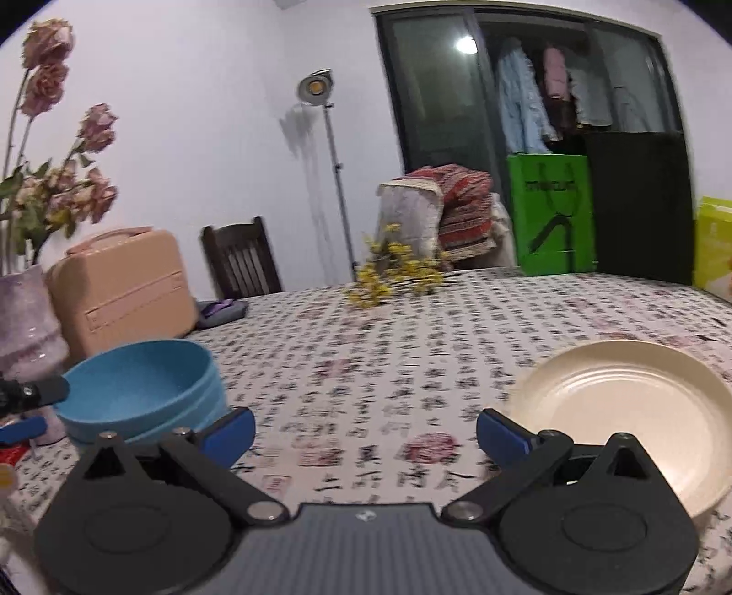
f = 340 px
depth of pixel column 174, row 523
Roughly 4.7 cm from the viewpoint.
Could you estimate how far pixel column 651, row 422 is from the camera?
Its depth is about 20.6 cm.
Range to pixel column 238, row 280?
The depth is 112.5 cm.
